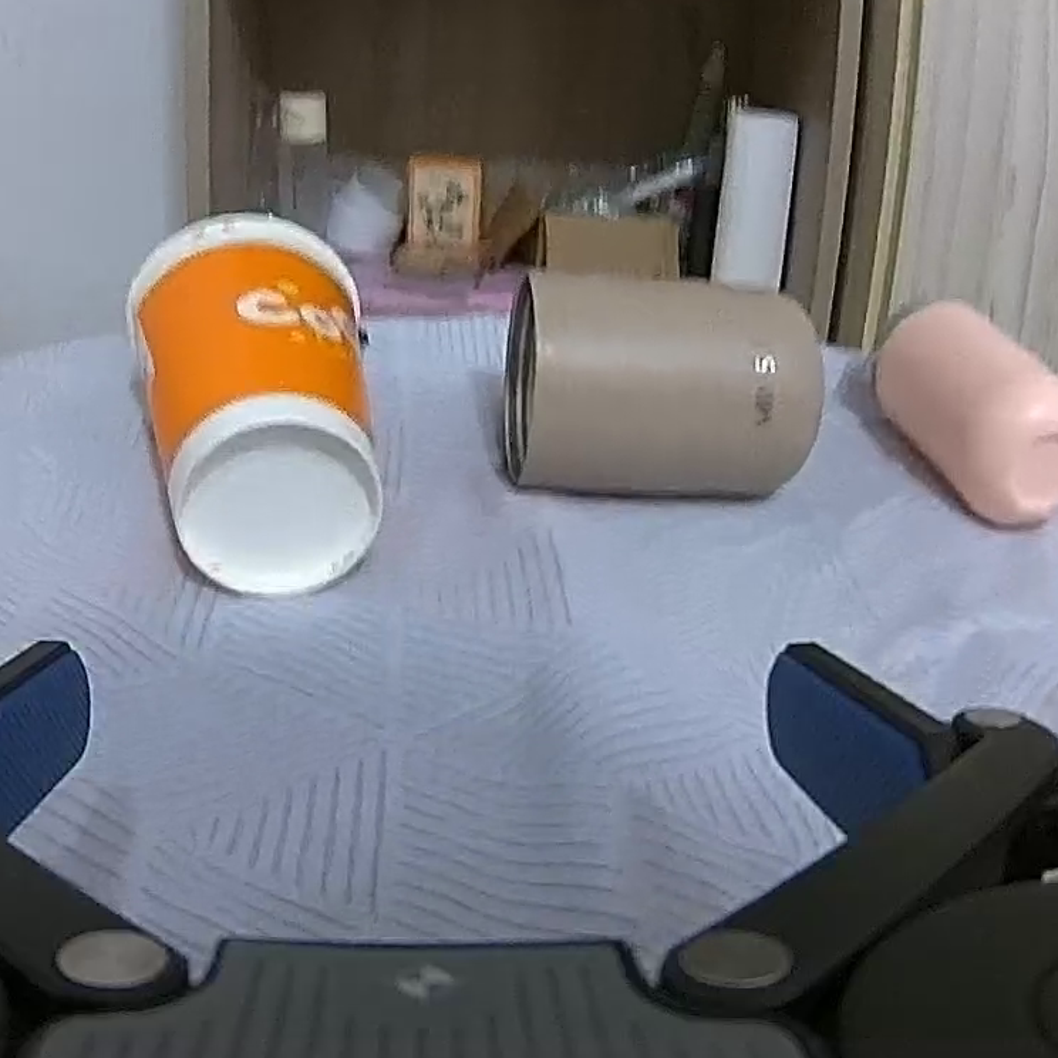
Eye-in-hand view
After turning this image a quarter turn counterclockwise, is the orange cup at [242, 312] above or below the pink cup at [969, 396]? Below.
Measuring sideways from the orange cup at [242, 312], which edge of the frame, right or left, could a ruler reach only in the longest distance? Right.
